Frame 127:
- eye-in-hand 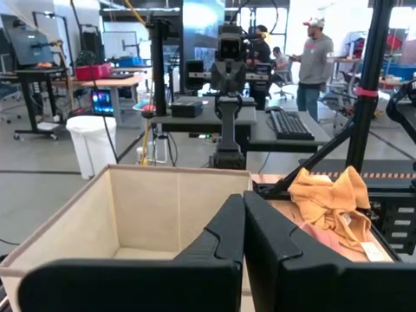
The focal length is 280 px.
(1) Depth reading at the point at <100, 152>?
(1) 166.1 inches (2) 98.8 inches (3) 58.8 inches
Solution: (2) 98.8 inches
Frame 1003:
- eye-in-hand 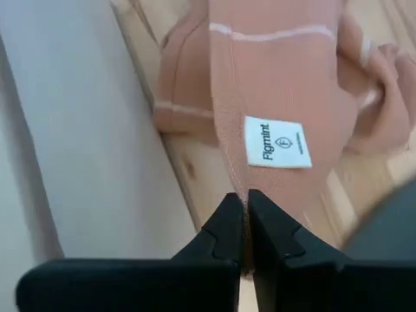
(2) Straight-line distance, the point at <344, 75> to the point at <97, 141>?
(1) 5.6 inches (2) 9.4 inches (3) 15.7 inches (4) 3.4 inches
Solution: (2) 9.4 inches
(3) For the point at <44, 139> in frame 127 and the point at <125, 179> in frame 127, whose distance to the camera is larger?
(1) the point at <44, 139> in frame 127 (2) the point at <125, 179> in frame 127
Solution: (1) the point at <44, 139> in frame 127
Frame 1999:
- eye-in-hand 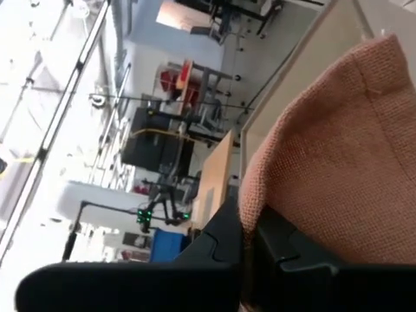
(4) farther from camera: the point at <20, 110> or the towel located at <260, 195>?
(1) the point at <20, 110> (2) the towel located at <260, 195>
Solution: (1) the point at <20, 110>
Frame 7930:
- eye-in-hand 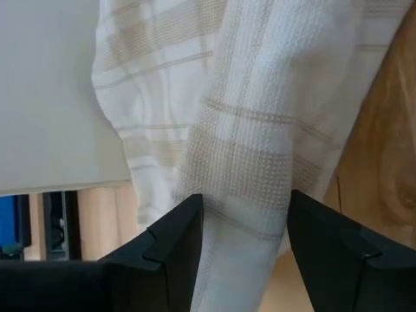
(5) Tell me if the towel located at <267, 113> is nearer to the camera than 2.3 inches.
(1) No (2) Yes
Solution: (1) No
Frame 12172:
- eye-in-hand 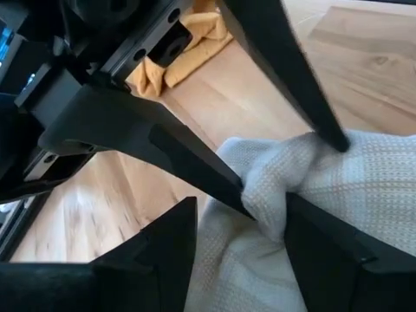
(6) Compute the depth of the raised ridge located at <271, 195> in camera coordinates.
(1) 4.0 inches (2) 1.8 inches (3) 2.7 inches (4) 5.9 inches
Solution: (1) 4.0 inches
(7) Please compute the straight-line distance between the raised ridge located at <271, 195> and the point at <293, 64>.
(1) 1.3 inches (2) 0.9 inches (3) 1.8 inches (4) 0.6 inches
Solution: (3) 1.8 inches
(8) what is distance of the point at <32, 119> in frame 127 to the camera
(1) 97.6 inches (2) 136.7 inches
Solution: (2) 136.7 inches
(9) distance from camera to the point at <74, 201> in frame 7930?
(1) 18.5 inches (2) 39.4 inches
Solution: (1) 18.5 inches
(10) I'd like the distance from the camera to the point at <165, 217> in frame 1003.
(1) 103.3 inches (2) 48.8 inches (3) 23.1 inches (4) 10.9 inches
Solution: (4) 10.9 inches
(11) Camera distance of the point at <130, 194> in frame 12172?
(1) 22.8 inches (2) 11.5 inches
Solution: (2) 11.5 inches
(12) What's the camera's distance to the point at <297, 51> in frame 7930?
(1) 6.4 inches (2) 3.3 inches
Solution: (2) 3.3 inches
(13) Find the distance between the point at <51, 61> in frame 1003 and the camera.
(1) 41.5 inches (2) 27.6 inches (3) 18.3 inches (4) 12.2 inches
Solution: (4) 12.2 inches
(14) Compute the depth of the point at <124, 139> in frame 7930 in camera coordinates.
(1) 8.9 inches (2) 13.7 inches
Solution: (1) 8.9 inches
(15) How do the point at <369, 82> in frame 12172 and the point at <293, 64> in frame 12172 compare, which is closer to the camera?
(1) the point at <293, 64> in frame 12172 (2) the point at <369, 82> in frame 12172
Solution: (1) the point at <293, 64> in frame 12172
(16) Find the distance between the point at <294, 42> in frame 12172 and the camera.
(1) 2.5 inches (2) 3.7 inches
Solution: (2) 3.7 inches
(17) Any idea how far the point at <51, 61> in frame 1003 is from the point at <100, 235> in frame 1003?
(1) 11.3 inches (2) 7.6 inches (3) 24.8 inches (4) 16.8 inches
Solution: (2) 7.6 inches
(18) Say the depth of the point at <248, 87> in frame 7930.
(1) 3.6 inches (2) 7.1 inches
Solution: (1) 3.6 inches
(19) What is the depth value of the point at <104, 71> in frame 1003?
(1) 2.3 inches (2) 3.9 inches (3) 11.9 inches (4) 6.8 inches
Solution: (3) 11.9 inches
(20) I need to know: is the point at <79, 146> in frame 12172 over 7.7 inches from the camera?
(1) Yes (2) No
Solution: (2) No
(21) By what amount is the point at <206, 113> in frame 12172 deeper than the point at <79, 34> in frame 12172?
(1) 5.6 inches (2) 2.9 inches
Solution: (1) 5.6 inches
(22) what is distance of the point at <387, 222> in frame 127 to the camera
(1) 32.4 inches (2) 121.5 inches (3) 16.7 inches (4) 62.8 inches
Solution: (1) 32.4 inches
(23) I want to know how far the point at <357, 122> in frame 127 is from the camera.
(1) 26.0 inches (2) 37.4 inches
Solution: (1) 26.0 inches
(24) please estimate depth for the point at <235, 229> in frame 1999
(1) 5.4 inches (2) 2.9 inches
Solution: (2) 2.9 inches
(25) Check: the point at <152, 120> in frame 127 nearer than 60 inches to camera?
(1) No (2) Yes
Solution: (2) Yes
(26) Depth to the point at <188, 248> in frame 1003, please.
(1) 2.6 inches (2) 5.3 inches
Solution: (1) 2.6 inches
